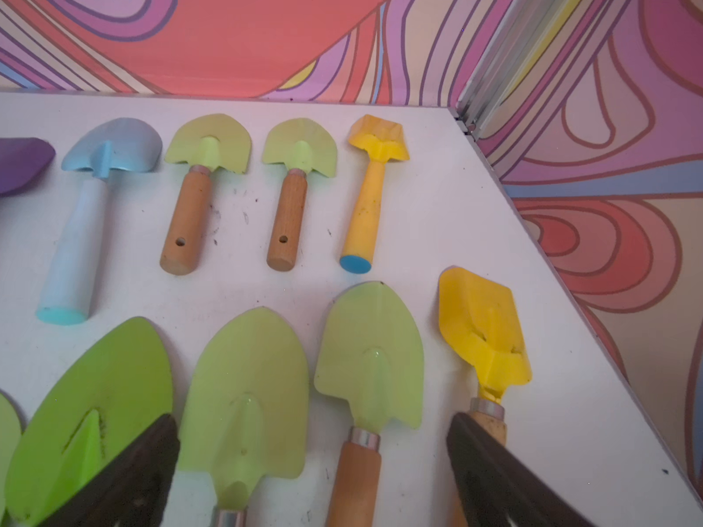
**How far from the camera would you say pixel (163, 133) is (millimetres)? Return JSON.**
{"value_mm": 271}

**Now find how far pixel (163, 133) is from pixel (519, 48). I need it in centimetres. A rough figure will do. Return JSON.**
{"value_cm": 42}

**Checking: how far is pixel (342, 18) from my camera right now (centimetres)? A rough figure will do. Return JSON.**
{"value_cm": 32}

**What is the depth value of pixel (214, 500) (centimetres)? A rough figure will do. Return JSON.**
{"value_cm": 15}

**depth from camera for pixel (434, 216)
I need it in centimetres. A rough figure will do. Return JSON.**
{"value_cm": 30}

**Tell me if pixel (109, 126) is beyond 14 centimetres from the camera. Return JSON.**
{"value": true}

